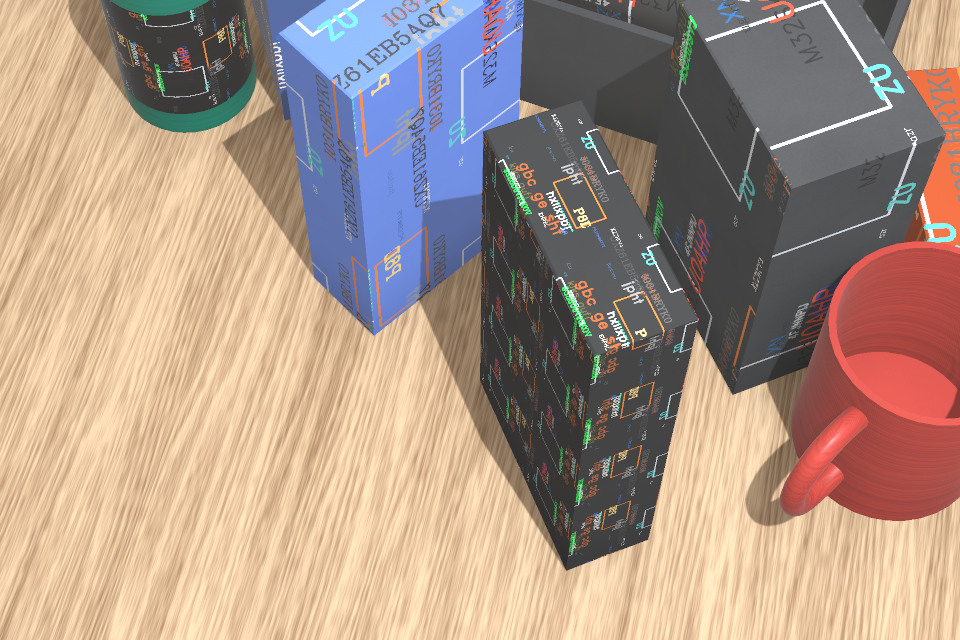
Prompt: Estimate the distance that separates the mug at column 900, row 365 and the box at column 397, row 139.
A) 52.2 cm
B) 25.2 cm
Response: B

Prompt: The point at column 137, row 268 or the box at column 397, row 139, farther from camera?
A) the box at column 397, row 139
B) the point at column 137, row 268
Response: B

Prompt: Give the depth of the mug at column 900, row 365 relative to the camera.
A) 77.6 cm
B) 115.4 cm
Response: A

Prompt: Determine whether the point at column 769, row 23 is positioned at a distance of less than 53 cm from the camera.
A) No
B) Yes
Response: A

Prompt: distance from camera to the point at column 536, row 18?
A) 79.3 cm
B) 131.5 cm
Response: A

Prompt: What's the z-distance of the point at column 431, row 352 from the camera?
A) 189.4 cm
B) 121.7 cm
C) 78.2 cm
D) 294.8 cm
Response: C

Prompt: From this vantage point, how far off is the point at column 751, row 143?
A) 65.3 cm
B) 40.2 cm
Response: A

